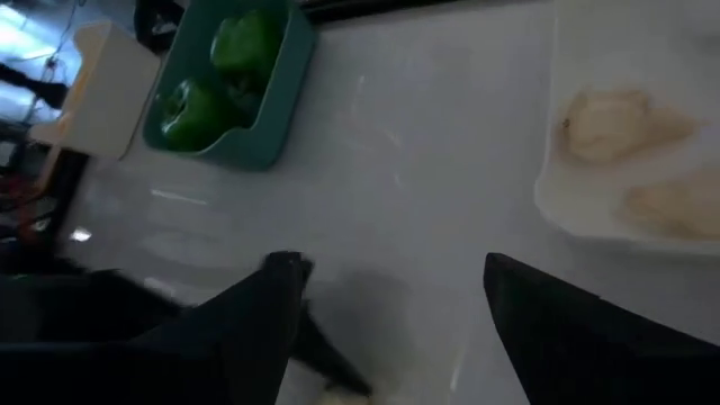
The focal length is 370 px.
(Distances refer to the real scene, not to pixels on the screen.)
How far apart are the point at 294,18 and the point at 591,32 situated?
10.13 inches

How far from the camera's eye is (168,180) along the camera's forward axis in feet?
1.569

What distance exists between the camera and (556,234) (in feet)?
0.757

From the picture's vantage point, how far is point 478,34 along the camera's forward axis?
0.988ft

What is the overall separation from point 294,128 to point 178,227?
19.2 centimetres

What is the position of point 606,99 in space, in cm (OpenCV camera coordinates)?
(13.8, -6.0, 20.6)

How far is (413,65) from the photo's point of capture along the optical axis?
327mm

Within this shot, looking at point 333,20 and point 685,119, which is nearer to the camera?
point 685,119

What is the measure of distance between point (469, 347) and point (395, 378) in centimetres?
5.9

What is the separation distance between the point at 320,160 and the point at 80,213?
0.471 meters

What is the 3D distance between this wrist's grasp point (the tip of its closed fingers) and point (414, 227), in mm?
177

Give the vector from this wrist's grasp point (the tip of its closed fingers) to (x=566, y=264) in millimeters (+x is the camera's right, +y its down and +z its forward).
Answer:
(114, 18, 114)

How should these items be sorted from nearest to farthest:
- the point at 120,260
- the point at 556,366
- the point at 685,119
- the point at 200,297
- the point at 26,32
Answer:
the point at 556,366, the point at 685,119, the point at 200,297, the point at 120,260, the point at 26,32

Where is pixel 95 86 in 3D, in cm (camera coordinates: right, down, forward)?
(-37.4, -16.5, 50.5)

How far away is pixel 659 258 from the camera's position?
0.659 ft

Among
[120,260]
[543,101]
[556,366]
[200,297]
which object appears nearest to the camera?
[556,366]

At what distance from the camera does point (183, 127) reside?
13.88 inches

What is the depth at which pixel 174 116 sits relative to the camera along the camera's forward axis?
14.18 inches

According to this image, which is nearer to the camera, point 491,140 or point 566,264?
point 566,264

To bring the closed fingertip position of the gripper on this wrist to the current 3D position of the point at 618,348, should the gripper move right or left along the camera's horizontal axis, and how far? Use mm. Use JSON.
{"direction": "right", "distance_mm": 30}

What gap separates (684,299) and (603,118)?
10.5 cm

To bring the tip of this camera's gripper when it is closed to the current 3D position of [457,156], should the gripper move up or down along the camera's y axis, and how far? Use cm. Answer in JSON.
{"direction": "up", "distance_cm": 5.5}

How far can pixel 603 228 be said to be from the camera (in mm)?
214

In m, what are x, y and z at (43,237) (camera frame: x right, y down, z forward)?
(-0.517, 0.053, 0.585)

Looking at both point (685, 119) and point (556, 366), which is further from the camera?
point (685, 119)

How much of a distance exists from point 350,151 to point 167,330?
28.6cm

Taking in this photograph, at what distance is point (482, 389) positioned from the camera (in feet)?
0.747
